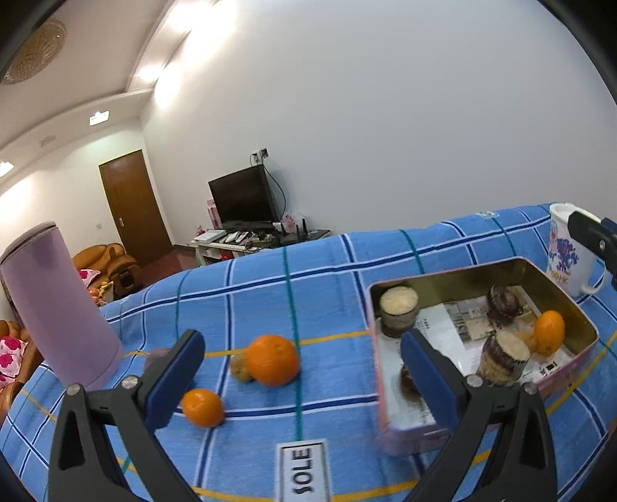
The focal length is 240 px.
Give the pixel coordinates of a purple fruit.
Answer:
(158, 353)

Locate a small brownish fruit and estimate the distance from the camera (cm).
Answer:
[239, 369], 19.8 cm

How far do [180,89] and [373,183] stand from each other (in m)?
2.56

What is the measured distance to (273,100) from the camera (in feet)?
4.51

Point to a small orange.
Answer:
(203, 407)

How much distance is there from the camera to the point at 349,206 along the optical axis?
143.5 centimetres

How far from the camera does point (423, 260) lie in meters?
0.26

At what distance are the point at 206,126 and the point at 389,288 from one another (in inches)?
97.12

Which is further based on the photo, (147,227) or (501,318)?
(147,227)

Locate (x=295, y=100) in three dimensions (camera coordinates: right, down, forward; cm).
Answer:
(-4.3, -106.8, 127.8)

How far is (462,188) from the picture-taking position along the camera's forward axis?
3.079ft

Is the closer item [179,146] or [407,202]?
[407,202]

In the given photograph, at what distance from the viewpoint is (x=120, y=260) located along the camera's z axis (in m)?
2.65

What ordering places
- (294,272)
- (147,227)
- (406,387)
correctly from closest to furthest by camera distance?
(406,387) < (294,272) < (147,227)

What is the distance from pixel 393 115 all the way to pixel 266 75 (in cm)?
99.1

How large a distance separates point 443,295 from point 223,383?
248 mm

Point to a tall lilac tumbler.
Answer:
(58, 305)

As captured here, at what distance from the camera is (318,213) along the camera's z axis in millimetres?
1614

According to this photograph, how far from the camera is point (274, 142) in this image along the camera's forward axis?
5.100ft

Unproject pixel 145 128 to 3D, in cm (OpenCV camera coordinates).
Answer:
(-280.8, -242.5, 301.1)

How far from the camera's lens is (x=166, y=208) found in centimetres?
359.6
